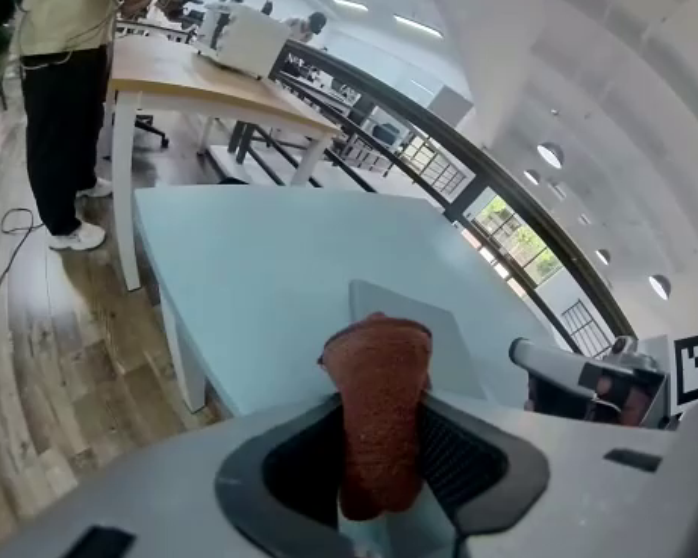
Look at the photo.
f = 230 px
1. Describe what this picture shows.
A gripper holds a soft-looking reddish-brown item above a pale table in a bright room with other tables and people in the background.
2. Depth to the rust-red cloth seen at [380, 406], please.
8.0 cm.
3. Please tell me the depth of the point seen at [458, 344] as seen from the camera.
24.1 cm.
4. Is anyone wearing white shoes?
Yes, someone is.
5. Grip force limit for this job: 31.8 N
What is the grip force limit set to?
31.8 N
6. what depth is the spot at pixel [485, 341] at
31.4 cm.
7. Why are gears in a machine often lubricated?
Lubrication cuts friction and wear between the teeth and helps carry away heat.
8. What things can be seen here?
Tables, a wood-look floor, a reddish-brown item, a flat grey item, people, windows, ceiling lamps and a dark gripper.
